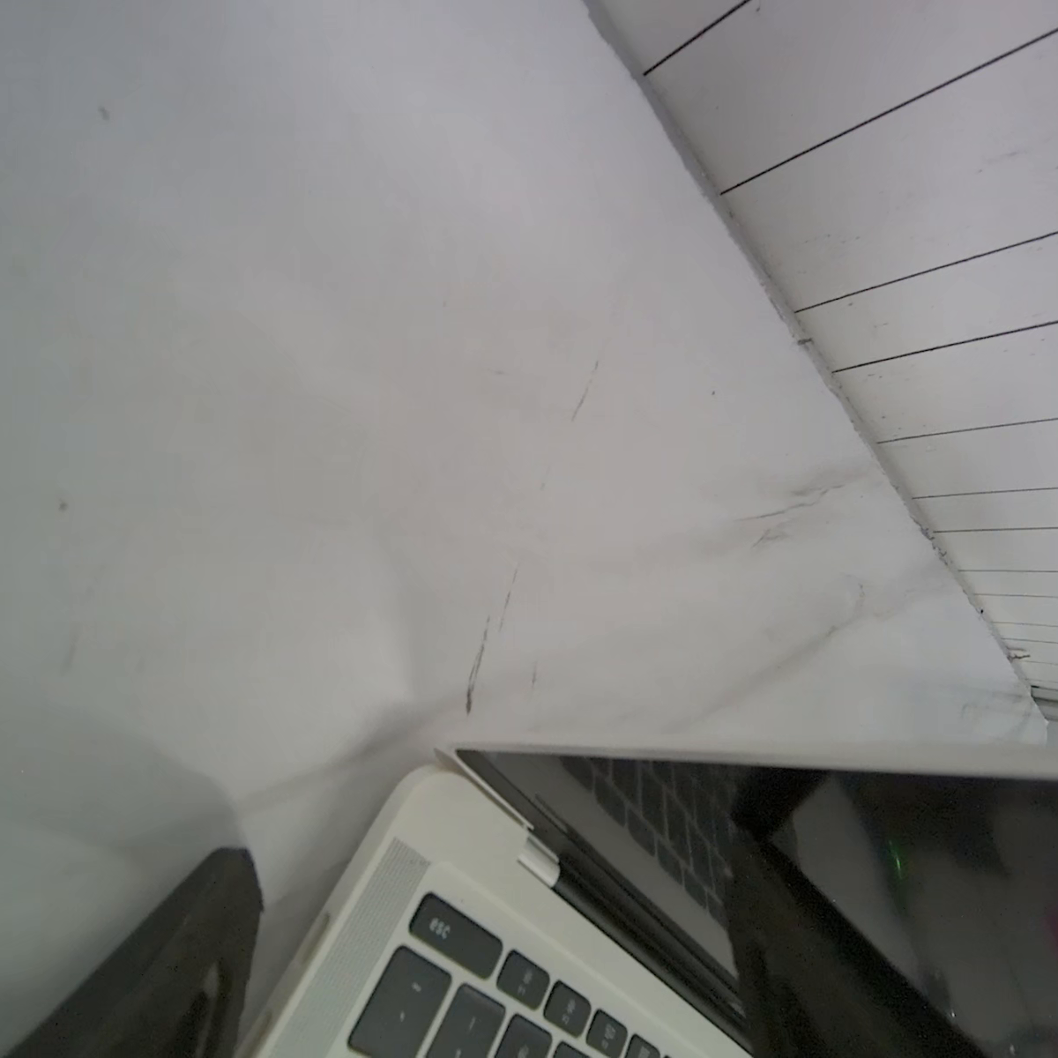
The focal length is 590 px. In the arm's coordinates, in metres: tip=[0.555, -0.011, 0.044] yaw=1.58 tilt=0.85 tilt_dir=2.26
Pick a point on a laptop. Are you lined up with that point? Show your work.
Laptop: pixel (532, 945)
Spot straight below the gripper: (392, 826)
Error right in the picture ~ 0.037 m
Error up in the picture ~ -0.034 m
Picture right, in the arm's axes = (cos(yaw), sin(yaw)) = (cos(1.58), sin(1.58)) = (-0.009, 1.000)
Picture up, in the arm's axes = (-sin(yaw), cos(yaw)) = (-1.000, -0.009)
Move = error right * picture right + error up * picture up = 0.037 * (-0.009, 1.000) + (-0.034) * (-1.000, -0.009) = (0.034, 0.037) m
Goal = tip + move = (0.555, -0.011) + (0.034, 0.037) = (0.589, 0.026) m
Distance to move = sqrt(0.034**2 + 0.037**2) = 0.050 m
Lined up (within 0.02 m)? 0.050 >= 0.02, so no
